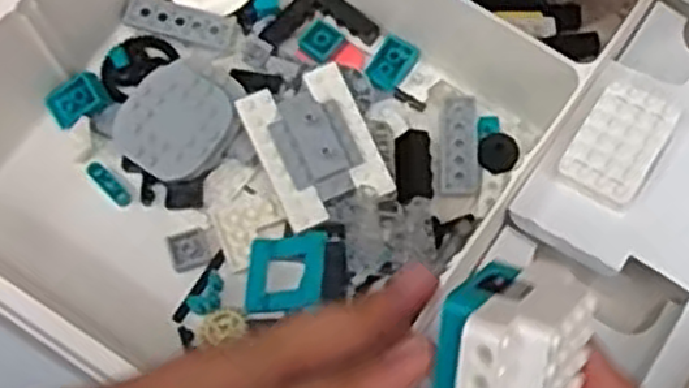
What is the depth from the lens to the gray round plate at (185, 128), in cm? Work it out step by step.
Edge pixels: (214, 66), (143, 171)
Physical span across the line of sight ≈ 5.6 cm
Span in the image = √((214 - 143)² + (171 - 66)²) = 127 px
Focal length ≈ 950 px
Depth = focal length × physical span / span in the image = 950 × 5.6 / 127 = 41.9 cm
